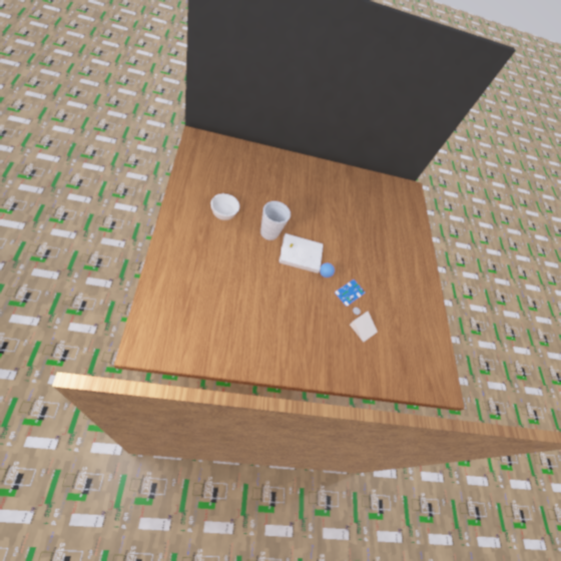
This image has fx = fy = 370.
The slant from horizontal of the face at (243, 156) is 0 deg.
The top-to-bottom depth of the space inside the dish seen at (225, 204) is 2.8 cm.
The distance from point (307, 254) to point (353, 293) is 17.9 cm.
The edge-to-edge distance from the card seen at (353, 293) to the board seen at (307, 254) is 7.7 cm.
